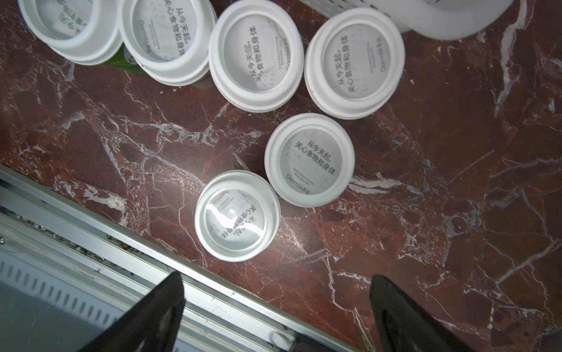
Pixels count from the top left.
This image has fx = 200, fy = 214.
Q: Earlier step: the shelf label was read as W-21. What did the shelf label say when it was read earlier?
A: The shelf label said W-21.
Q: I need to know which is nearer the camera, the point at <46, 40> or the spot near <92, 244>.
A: The point at <46, 40>.
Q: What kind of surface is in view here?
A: It is a dark reddish-brown, marble-patterned surface with pale veins.
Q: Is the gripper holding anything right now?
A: No, the gripper is open and isn't holding anything.
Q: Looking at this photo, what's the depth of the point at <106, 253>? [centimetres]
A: About 24.9 cm.
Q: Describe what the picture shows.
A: Seen from above, several round white containers with grey labels bearing Chinese text sit on a reddish-brown marbled surface, with a metal track along the lower left and two dark gripper fingers at the bottom edge.
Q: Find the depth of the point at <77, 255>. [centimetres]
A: About 25.0 cm.
